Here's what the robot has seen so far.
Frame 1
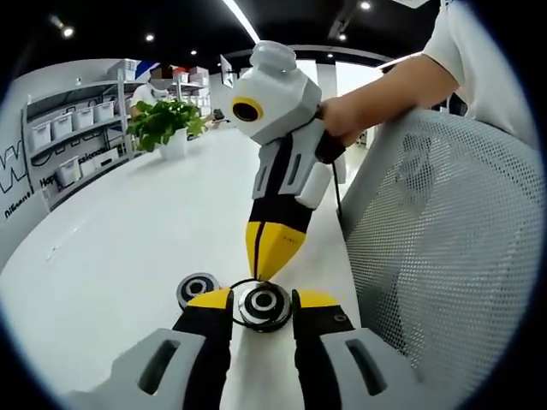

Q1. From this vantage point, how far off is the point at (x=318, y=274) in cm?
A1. 17

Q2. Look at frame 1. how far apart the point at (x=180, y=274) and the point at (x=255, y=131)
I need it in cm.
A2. 17

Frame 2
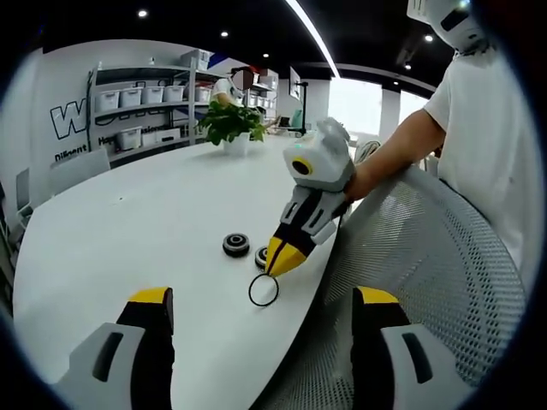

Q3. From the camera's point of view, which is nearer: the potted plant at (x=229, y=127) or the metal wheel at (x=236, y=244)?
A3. metal wheel

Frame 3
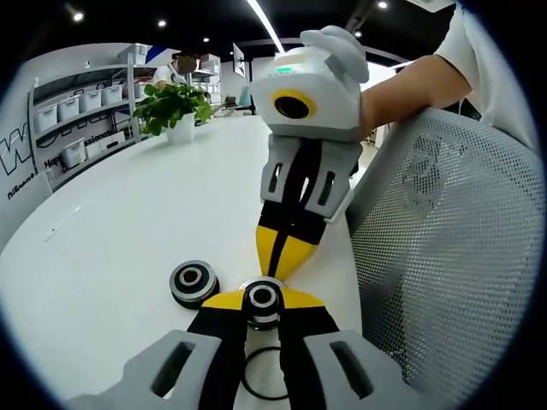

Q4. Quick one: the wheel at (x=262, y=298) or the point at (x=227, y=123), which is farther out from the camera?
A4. point at (x=227, y=123)

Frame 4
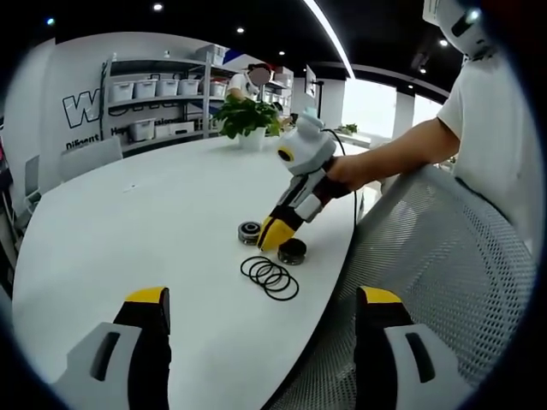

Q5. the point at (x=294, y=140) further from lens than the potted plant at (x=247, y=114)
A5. No

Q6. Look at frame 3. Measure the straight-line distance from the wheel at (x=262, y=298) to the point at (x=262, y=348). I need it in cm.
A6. 4

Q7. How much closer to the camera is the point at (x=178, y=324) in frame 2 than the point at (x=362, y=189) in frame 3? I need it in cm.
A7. 9

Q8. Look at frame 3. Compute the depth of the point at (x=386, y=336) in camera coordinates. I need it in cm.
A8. 10

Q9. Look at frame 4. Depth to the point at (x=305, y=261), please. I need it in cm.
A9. 26

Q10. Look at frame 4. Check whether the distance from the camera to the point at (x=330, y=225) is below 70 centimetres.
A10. Yes

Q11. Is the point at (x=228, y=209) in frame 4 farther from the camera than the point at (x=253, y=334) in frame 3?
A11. Yes

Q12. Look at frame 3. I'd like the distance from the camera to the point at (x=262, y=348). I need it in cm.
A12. 10

